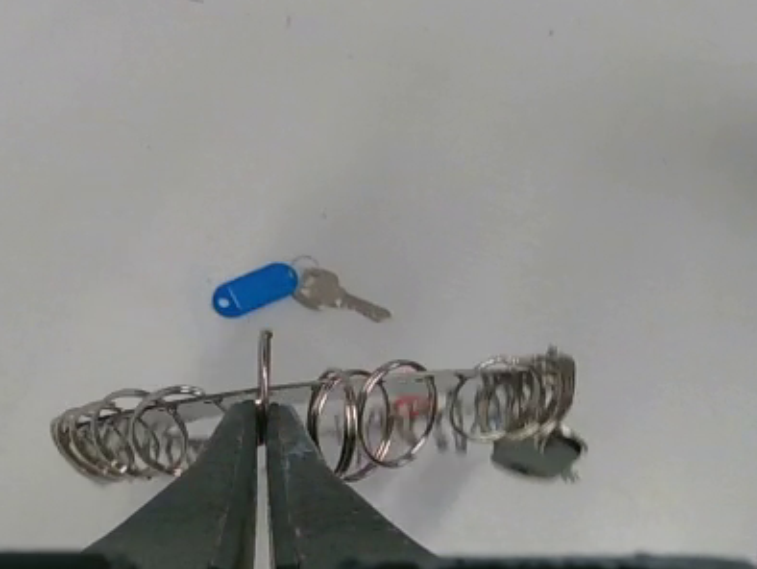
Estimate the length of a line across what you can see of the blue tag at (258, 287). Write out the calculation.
True size: about 4.9 cm
Opposite edges: (213, 307), (296, 272)
Size in the image = sqrt((296 - 213)^2 + (307 - 272)^2) = 90 px
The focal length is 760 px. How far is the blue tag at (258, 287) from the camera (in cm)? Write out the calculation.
Distance = focal length * true size / size in the image = 760 * 4.9 / 90 = 41.4 cm
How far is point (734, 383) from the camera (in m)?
0.387
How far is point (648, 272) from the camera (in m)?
0.417
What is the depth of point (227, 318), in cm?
40.7
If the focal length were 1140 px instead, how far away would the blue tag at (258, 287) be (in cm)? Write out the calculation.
Distance = focal length * true size / size in the image = 1140 * 4.9 / 90 = 62.1 cm
